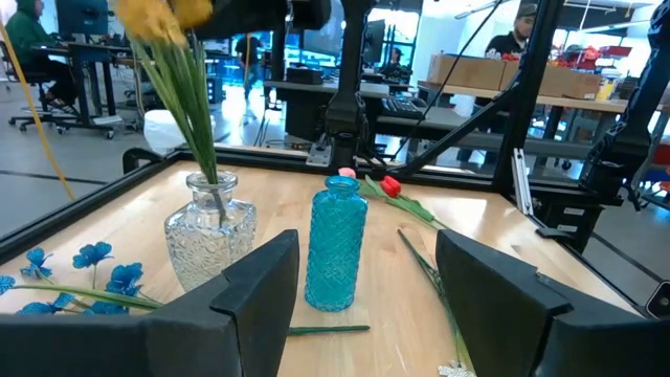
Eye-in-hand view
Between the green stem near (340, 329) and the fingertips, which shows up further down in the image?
the green stem near (340, 329)
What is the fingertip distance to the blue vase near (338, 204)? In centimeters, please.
20.1
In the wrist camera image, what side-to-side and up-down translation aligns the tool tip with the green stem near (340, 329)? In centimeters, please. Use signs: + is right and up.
[-0.8, -17.9]
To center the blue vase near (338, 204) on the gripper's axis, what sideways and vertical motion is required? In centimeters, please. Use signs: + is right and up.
[-1.0, -6.1]
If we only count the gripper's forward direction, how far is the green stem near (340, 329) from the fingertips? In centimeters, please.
16.4
